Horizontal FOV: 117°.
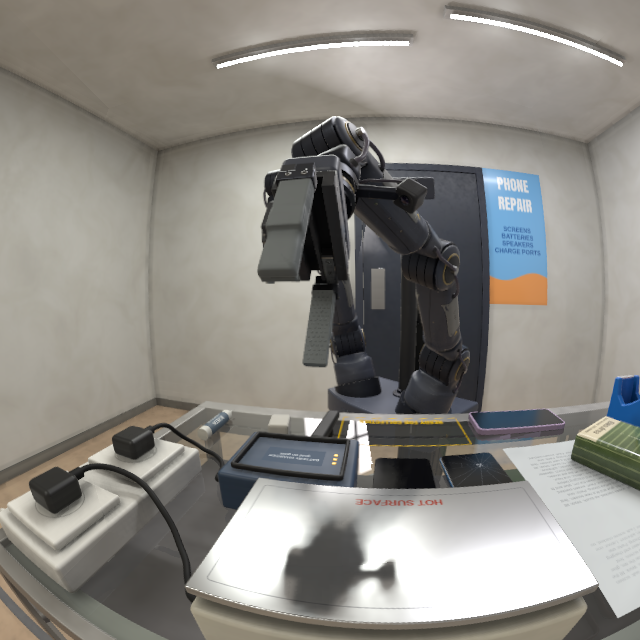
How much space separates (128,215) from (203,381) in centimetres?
163.5

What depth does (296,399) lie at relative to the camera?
2.484 m

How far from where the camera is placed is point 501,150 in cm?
202.5

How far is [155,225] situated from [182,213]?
327 millimetres

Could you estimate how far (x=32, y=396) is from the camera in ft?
4.497

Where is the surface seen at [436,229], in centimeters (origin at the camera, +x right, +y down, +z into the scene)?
(87.2, -67.8, 216.7)

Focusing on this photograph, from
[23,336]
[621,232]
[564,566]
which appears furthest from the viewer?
[621,232]

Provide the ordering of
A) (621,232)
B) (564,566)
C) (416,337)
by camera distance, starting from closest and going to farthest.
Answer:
(564,566), (416,337), (621,232)

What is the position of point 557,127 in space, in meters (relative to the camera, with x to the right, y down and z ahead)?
(2.034, -1.649, 1.769)

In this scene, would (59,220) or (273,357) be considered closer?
(59,220)

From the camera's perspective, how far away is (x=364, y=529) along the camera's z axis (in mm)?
150

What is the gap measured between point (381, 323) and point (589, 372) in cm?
200.2

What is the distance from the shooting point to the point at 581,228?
6.390 feet

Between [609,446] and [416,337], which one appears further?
[416,337]

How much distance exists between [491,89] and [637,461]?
7.884 feet

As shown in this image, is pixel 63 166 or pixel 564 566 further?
pixel 63 166

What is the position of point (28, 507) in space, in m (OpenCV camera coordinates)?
(-0.244, 0.157, 0.145)

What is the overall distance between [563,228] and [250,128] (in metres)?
2.829

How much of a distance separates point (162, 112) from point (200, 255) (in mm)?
1286

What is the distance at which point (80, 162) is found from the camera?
1645 millimetres

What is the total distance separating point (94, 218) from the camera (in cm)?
190.1

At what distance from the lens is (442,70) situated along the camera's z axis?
146.8cm

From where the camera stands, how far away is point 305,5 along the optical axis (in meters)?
1.002
